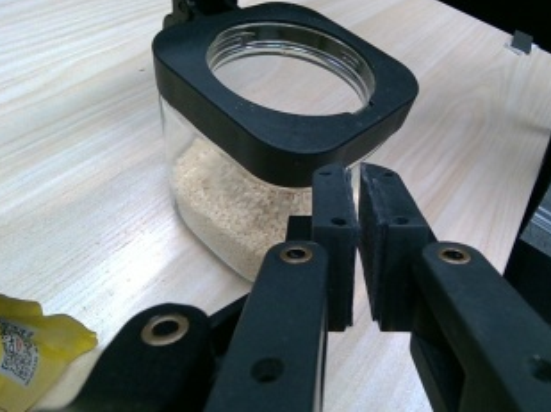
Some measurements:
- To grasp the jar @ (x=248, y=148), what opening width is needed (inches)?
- Best guess: 3.8 in.
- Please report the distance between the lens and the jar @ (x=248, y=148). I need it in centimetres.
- Approximately 10.6 cm.
